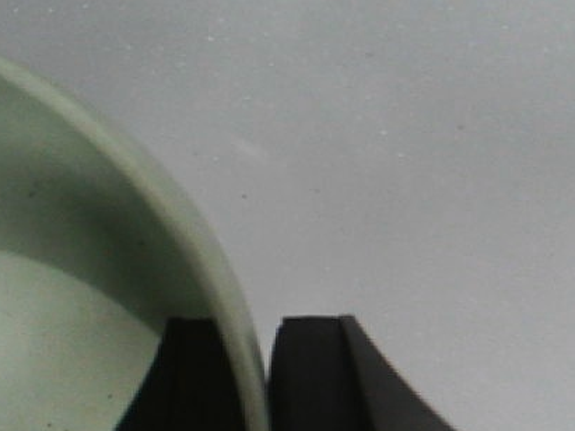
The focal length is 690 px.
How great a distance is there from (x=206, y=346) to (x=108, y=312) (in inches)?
2.08

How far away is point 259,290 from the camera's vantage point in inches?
7.82

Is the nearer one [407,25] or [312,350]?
[312,350]

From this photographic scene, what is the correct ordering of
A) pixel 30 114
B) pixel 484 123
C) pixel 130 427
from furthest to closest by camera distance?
pixel 484 123 → pixel 30 114 → pixel 130 427

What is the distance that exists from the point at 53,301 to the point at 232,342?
0.06 metres

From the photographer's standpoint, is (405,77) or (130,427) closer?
(130,427)

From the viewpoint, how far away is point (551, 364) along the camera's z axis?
0.20m

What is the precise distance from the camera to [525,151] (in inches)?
7.58

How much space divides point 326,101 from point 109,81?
64 mm

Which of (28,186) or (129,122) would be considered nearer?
(28,186)

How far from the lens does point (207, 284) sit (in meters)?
0.18

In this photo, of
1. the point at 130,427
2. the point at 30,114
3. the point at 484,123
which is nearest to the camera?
the point at 130,427

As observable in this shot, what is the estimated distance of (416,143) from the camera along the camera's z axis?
0.20 meters

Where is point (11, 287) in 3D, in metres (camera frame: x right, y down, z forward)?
(-0.060, 0.016, 0.147)

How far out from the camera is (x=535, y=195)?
193 mm

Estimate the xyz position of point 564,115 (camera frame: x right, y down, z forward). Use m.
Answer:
(0.075, -0.027, 0.191)

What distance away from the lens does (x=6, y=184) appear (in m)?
0.14

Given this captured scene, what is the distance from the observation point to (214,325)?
109 millimetres

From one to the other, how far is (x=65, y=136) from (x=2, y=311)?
0.04 meters

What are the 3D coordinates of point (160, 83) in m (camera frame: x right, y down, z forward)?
(-0.037, -0.038, 0.197)

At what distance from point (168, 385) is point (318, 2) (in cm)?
13.4

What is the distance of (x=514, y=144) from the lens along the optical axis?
0.632 ft

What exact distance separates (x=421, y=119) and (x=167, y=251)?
0.287 feet
